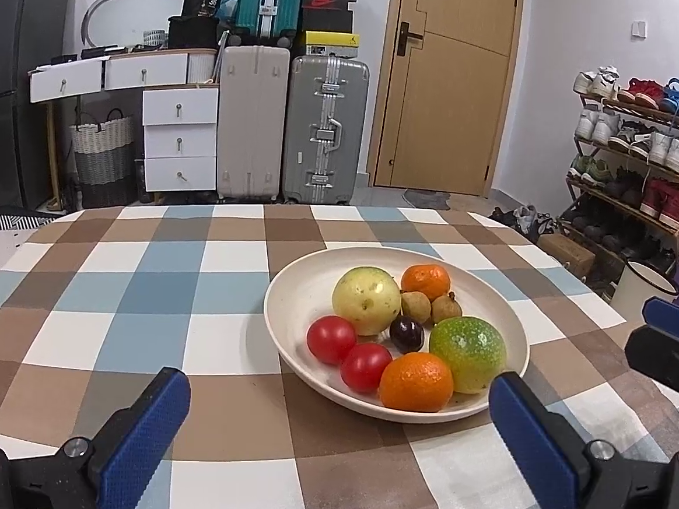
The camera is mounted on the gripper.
I need the width of the pale yellow-green round fruit at (366, 295). Roughly is fine. Answer: Around 45 mm across.
Depth-wise, which is further back, the pale yellow-green round fruit at (366, 295) or the shallow cream round plate at (297, 298)? Answer: The farther one is the shallow cream round plate.
